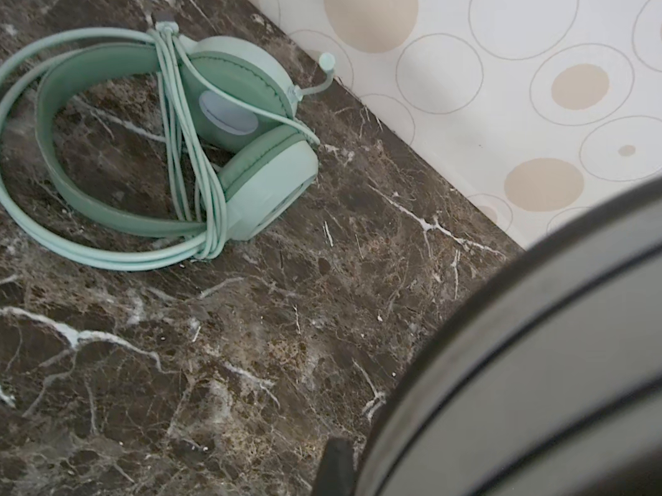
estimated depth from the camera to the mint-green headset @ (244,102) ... 32.8 centimetres
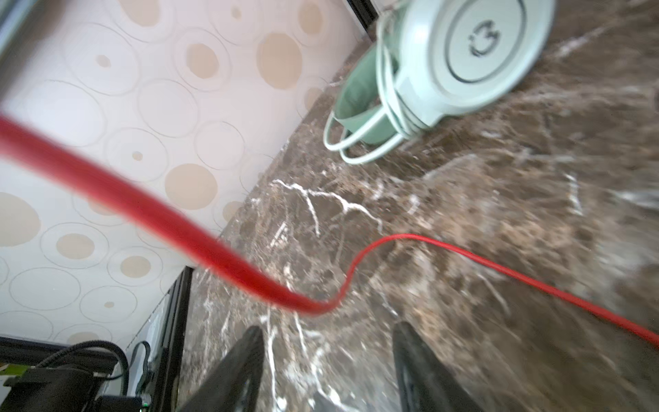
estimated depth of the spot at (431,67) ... 16.3 centimetres
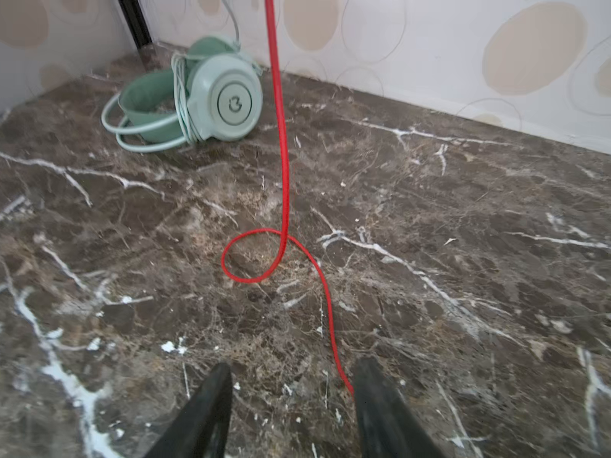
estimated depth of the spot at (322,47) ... 47.2 centimetres
